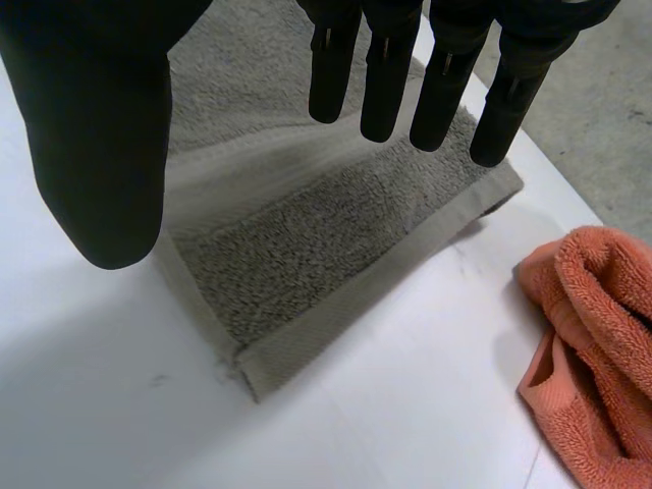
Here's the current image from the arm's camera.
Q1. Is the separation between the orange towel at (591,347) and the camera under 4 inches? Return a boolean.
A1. False

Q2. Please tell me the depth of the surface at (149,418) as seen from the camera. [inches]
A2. 4.9 inches.

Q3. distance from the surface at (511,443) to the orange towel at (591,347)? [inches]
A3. 3.0 inches.

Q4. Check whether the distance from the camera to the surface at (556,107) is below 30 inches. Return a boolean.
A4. True

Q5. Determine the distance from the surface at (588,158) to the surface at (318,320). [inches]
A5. 21.0 inches.

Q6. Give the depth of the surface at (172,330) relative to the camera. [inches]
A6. 5.5 inches.

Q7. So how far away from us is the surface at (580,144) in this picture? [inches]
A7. 21.2 inches.

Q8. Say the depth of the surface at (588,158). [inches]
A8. 21.1 inches.

